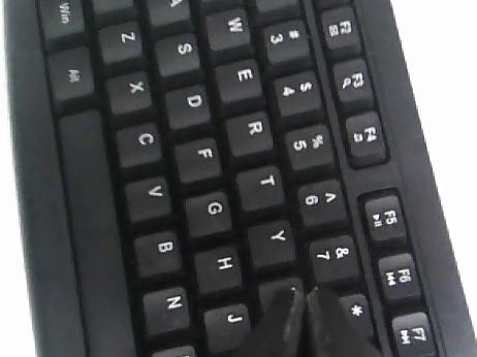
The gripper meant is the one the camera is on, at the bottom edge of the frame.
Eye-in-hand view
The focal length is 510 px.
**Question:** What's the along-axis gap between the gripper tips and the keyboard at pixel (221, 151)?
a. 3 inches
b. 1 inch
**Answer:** a

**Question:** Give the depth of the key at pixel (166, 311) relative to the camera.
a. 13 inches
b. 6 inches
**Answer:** b

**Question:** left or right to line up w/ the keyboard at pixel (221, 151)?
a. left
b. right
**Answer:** a

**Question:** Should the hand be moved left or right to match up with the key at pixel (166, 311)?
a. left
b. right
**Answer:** a

